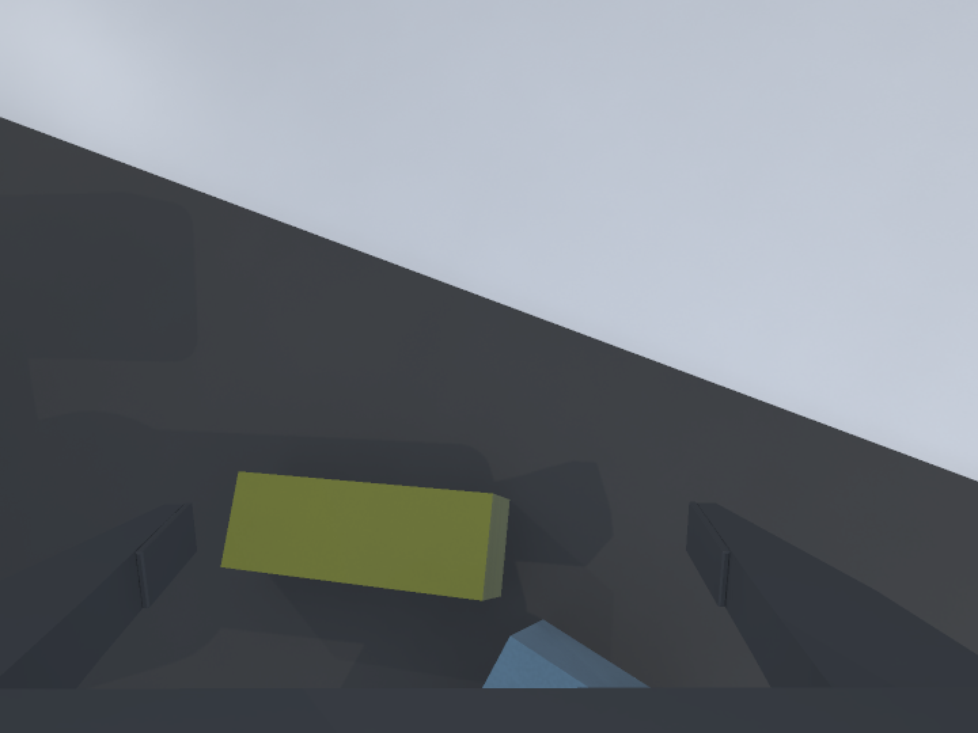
> Along the line the hand is pointing, how far ahead of the fingertips does the block at (368,534) lie?
~25 mm.
> Should you shift left or right to be lined up with the block at (368,534)?
Left.
> What left/right and up/down correction puts pixel (603,307) dead ahead of the jaws?
Right 42 mm, up 37 mm.
> Please estimate how far pixel (863,53) lies ahead of the gripper tips along its pointing axis.
~77 mm.
> Is pixel (817,272) still farther away than 30 mm along the line the tool tip is pointing? True or false?
True.
> What's the forward offset of pixel (603,307) from the fingertips along the tool axis?
~60 mm.
> left or right of the jaws: pixel (817,272)
Right.
> Which way should the end effector shift to line up with pixel (863,53), left or right?
Right.
